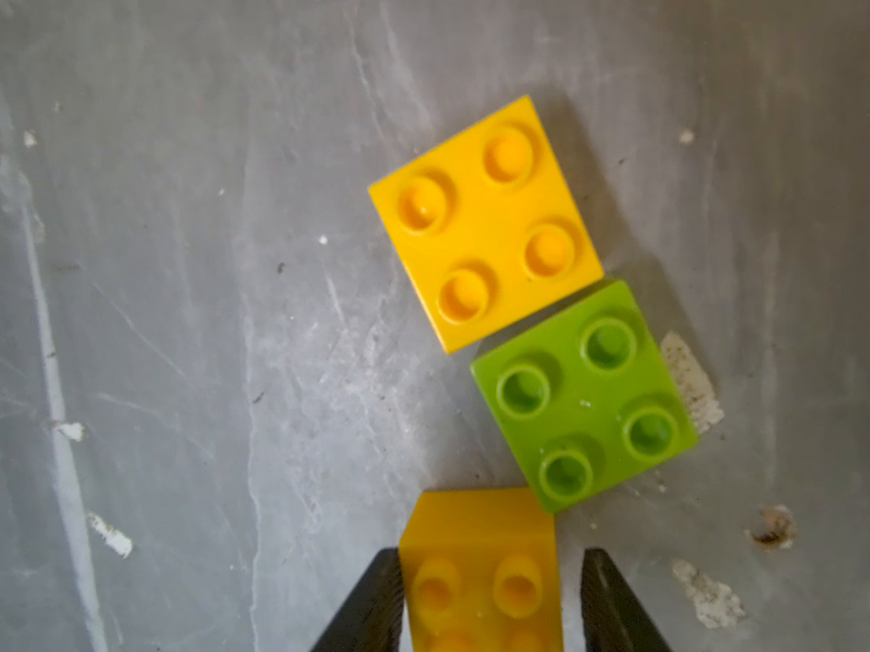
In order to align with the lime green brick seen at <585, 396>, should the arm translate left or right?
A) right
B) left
A

